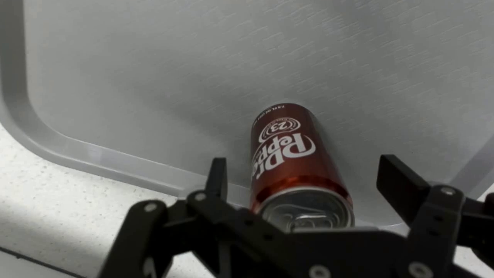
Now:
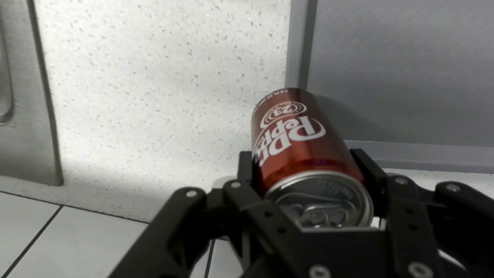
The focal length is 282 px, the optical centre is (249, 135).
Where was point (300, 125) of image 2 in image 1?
moved
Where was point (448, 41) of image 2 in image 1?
[170, 59]
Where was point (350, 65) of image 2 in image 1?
[73, 55]
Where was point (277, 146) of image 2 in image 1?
moved
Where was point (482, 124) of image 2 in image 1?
[217, 156]
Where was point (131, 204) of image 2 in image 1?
out of view
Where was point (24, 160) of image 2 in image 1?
out of view
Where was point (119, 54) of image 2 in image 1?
out of view
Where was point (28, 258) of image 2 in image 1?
out of view
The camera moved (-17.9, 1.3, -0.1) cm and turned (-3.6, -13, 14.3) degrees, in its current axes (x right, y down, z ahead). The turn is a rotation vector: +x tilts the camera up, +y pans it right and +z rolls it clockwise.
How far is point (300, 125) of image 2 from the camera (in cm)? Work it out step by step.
Match in image 1: it moved, so can't triangulate
Depth by eye ≈ 15.4 cm
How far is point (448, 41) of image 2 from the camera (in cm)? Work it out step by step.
Match in image 1: (170, 59)
Lens distortion: small
Corrected for the turn = (170, 59) rotated by (3.6, 13, -14.3) degrees = (217, 57)
Parallax in x = 217 - 448 = -231 px
Pixels from centre = 217 - 249 = -32 px
Depth = (focal length × move right - pixels from centre × move ahead) / parallax = (282 × (-17.9) - (-32) × (-0.1)) / (-231) = (-5047.8 - 3.2) / (-231) = -5051 / (-231) = 21.9 cm
